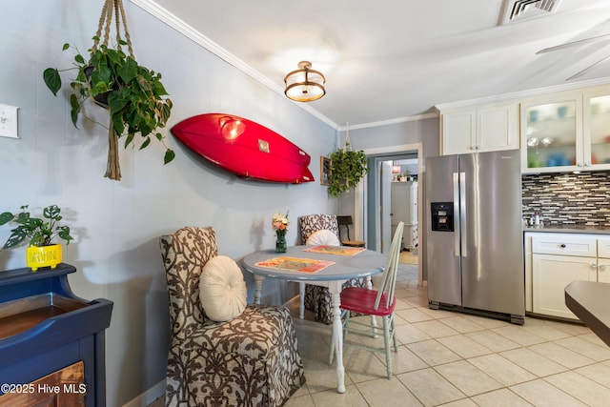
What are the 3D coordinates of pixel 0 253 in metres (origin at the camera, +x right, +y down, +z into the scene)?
(-1.26, 0.20, 1.12)

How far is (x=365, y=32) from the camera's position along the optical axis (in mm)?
2012

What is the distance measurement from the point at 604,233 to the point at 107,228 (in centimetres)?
406

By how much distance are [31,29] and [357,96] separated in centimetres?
277

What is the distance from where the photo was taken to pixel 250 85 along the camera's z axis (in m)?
2.56

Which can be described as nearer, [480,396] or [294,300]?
[480,396]

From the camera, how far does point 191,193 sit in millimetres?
1968

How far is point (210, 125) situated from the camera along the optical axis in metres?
2.03

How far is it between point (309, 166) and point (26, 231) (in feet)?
9.42

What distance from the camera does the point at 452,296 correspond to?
3.04 meters

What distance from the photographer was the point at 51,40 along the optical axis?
1278 mm

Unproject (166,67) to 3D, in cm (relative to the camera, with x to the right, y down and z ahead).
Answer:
(-93, -91, 181)

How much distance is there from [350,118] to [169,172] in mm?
2955

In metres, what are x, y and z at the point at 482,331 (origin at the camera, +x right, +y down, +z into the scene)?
(1.73, 1.24, 2.62)

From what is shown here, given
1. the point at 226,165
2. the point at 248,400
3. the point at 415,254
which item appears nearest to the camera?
the point at 248,400

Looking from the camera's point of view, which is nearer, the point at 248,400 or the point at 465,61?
the point at 248,400

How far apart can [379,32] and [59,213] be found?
90.7 inches

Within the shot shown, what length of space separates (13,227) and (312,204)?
2.86m

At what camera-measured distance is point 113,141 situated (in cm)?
133

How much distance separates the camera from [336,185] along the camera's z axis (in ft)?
13.5

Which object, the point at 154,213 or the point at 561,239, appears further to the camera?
the point at 561,239

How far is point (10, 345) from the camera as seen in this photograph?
0.75 m

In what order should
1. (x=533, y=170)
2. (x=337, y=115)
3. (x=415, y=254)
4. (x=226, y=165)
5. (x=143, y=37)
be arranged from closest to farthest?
1. (x=143, y=37)
2. (x=226, y=165)
3. (x=533, y=170)
4. (x=337, y=115)
5. (x=415, y=254)
